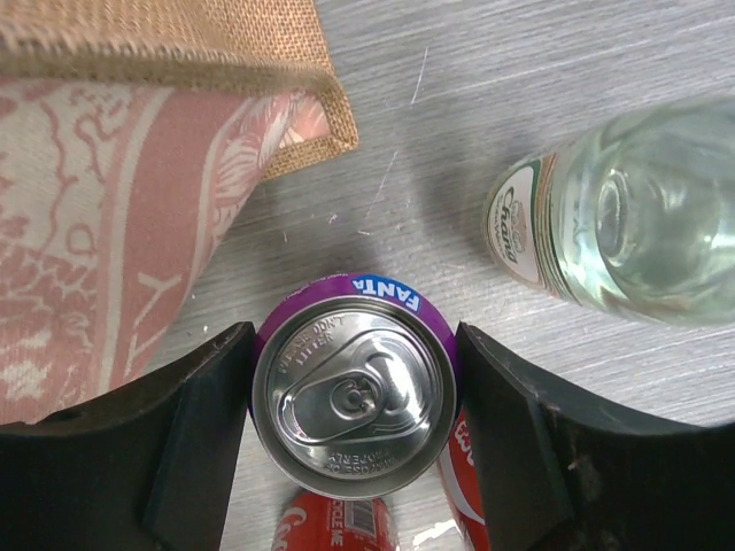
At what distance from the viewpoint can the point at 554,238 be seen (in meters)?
0.139

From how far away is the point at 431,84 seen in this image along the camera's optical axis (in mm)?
221

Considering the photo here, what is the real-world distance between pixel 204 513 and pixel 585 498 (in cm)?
8.1

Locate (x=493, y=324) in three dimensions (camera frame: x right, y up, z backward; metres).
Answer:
(0.068, -0.023, -0.234)

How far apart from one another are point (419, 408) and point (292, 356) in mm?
39

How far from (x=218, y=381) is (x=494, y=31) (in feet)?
0.681

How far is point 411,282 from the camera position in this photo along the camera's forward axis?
230mm

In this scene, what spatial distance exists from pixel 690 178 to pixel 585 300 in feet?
0.158

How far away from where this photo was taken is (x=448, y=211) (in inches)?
8.95

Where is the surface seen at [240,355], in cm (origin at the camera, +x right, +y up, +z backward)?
(-3.5, -2.2, -13.2)

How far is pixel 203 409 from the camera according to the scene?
0.335ft

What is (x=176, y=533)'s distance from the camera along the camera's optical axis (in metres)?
0.088

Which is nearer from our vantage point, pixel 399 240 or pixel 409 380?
pixel 409 380

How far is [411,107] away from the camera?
222 mm

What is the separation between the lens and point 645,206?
116 mm

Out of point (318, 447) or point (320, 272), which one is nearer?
point (318, 447)

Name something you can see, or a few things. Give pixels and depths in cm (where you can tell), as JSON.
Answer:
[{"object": "clear bottle", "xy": [610, 218]}, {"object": "can", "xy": [350, 396], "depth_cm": 12.7}]
